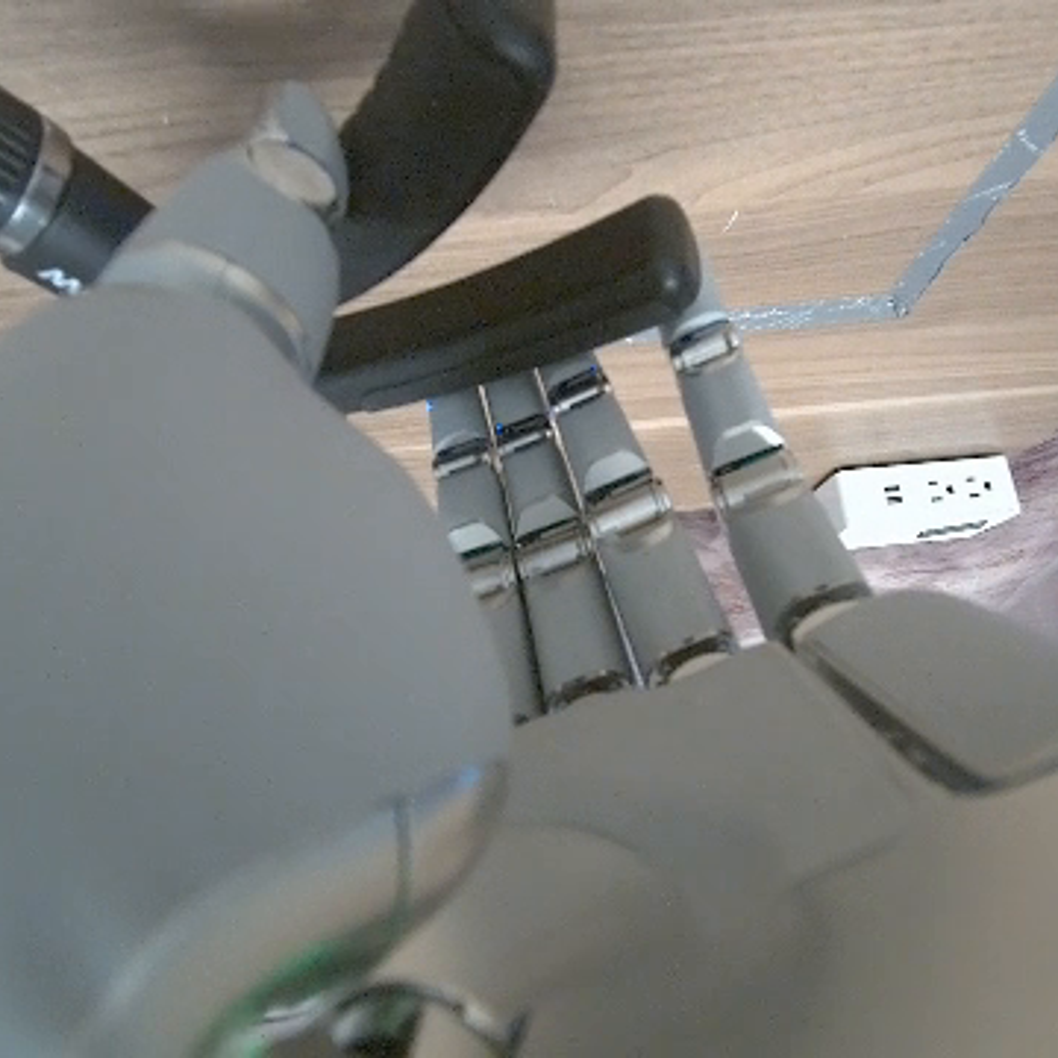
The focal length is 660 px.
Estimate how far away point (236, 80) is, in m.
0.18
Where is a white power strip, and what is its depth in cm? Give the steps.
Position in the image: (950, 498)
Opposite edges: (915, 462), (922, 541)
Size in the image = √((922 − 915)² + (541 − 462)²) = 79 px
Actual size ≈ 6.0 cm
Distance from the camera = focal length × actual size ÷ size in the image = 660 × 6.0 ÷ 79 = 50.1 cm
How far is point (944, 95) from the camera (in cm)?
20.7
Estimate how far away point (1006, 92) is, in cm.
20.8
